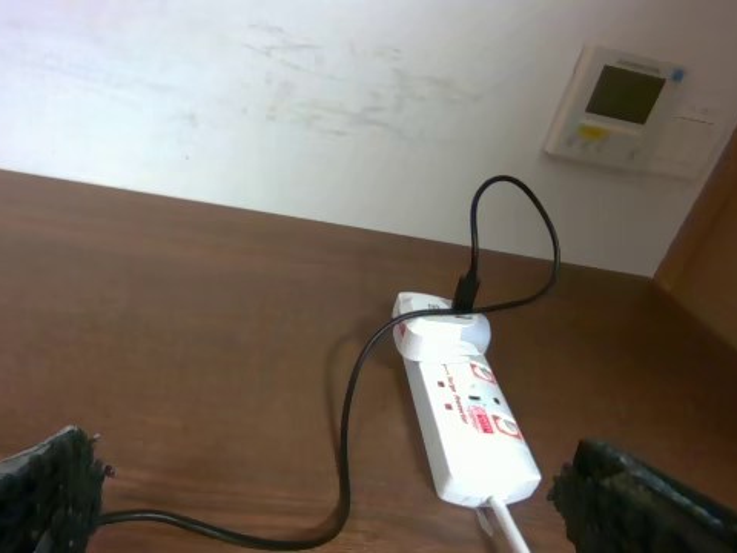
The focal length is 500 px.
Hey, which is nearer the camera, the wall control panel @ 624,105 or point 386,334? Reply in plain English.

Point 386,334 is nearer the lens.

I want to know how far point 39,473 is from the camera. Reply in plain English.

Roughly 74 mm from the viewpoint.

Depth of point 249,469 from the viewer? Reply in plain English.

Roughly 289 mm.

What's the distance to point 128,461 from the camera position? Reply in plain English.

About 271 mm.

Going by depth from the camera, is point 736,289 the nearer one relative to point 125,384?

no

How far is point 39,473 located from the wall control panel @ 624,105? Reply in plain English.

About 693 mm.

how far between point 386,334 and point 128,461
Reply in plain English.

I'd say 238 mm.

